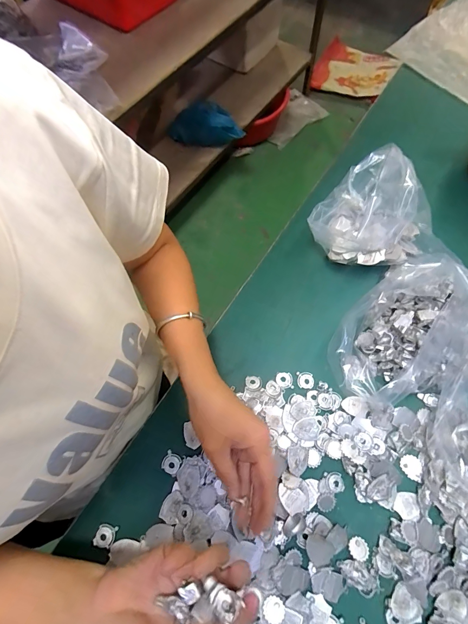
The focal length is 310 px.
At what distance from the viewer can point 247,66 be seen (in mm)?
1359

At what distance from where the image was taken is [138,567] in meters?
0.26

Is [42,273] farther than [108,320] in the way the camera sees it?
No

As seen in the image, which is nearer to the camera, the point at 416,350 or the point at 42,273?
the point at 42,273

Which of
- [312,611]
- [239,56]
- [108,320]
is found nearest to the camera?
[108,320]

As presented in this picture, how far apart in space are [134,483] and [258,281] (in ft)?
0.99

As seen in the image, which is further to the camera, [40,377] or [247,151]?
[247,151]

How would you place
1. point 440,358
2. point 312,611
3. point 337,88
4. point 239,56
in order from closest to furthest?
1. point 312,611
2. point 440,358
3. point 239,56
4. point 337,88

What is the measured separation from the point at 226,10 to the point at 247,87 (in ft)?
1.53

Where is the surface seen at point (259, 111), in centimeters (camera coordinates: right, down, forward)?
(11.0, -87.6, 136.8)

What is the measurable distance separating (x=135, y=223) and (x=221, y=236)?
1.08 meters

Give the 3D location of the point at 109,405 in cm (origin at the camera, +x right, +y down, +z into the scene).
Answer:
(-9.7, 7.3, 24.4)

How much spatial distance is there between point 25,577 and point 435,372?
1.522 feet

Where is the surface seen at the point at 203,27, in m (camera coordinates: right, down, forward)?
(-0.085, -0.788, 0.867)

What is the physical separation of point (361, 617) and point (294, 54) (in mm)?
1892

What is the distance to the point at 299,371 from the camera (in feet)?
1.35

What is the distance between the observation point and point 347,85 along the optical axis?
1.64 m

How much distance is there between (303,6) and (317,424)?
244.8cm

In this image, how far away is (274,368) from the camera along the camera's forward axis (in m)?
0.41

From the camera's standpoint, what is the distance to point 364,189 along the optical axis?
45.4 centimetres

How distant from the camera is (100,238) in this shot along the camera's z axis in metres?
0.23

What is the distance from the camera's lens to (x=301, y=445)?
37.1cm

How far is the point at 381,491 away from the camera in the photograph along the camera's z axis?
0.35m
